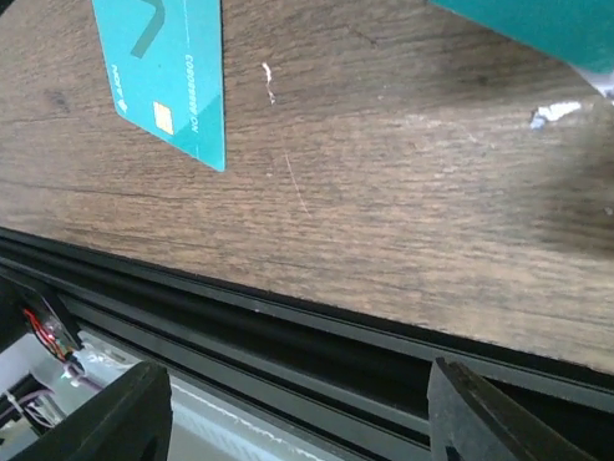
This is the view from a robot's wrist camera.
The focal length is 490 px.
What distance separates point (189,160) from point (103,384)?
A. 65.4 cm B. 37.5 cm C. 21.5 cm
B

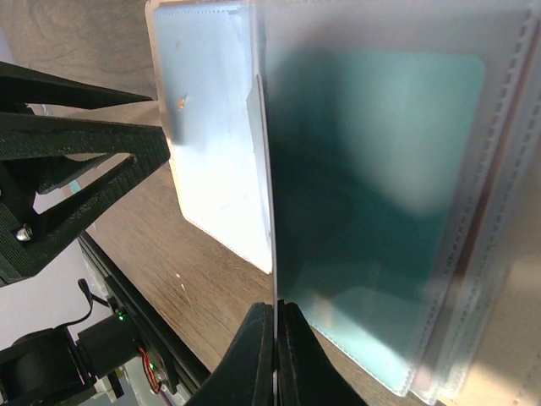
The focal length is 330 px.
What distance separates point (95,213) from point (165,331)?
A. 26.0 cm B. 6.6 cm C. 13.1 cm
A

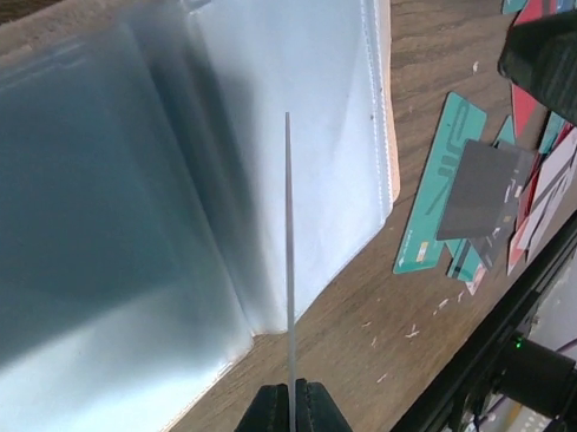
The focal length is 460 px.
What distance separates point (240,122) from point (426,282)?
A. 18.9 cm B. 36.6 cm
A

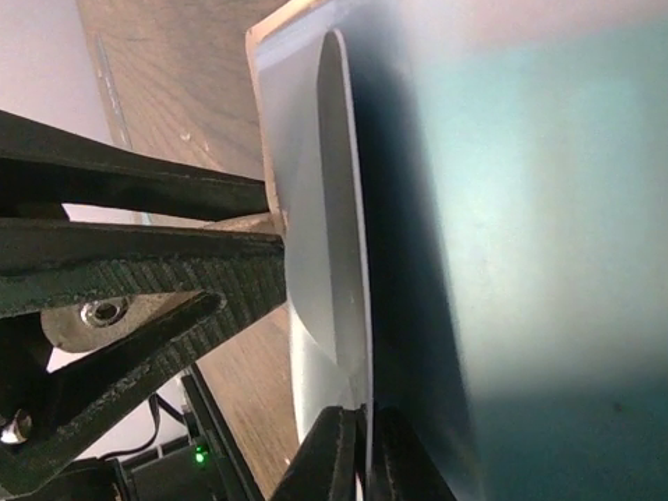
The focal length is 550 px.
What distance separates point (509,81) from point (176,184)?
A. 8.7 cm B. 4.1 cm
A

